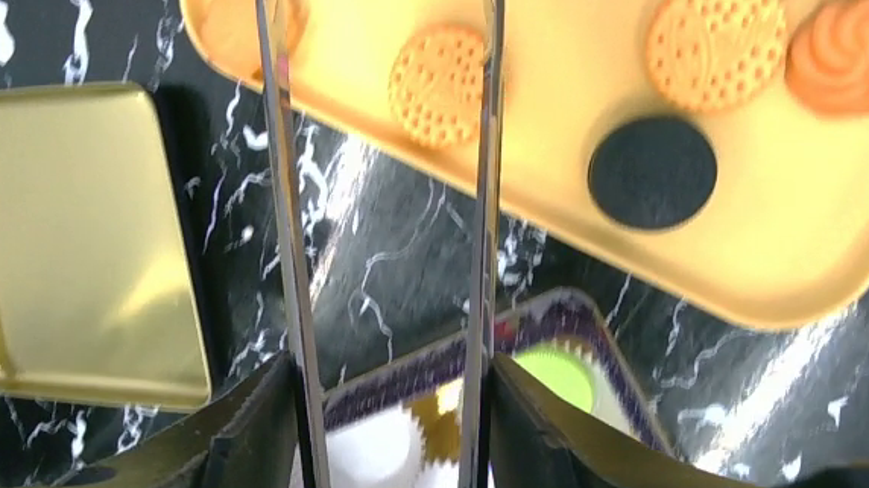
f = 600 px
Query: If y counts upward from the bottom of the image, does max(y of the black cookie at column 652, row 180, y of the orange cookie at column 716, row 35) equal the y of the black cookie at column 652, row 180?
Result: no
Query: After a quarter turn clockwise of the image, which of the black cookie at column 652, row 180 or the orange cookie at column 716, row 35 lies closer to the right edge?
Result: the orange cookie
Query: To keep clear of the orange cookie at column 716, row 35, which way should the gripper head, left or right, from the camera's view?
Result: left
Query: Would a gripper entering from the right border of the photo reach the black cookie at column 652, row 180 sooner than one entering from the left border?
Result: yes
